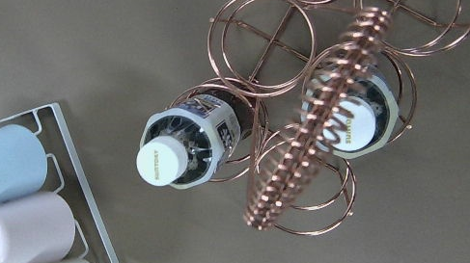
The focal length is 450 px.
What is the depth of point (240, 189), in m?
0.486
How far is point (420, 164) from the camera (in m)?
0.441
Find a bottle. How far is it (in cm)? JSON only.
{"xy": [192, 137], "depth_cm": 34.8}
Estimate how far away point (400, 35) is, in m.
0.425
